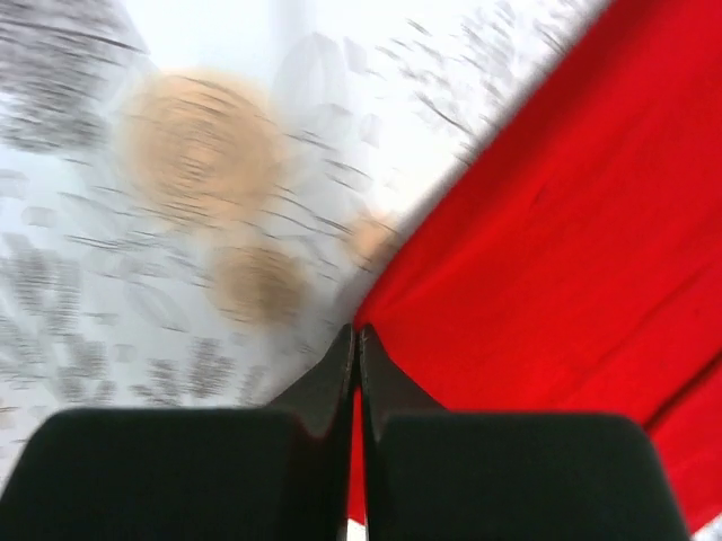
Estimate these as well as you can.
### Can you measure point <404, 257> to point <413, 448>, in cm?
The segment joining point <404, 257> and point <413, 448> has a length of 10.9 cm.

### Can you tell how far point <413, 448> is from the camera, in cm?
Point <413, 448> lies at roughly 3.2 cm from the camera.

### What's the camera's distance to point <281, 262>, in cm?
The distance between the lens and point <281, 262> is 13.5 cm.

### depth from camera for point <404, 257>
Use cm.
Point <404, 257> appears at a camera distance of 13.9 cm.

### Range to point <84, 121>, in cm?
Relative to the camera, point <84, 121> sits at a depth of 10.9 cm.

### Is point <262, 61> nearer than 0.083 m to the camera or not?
Nope.

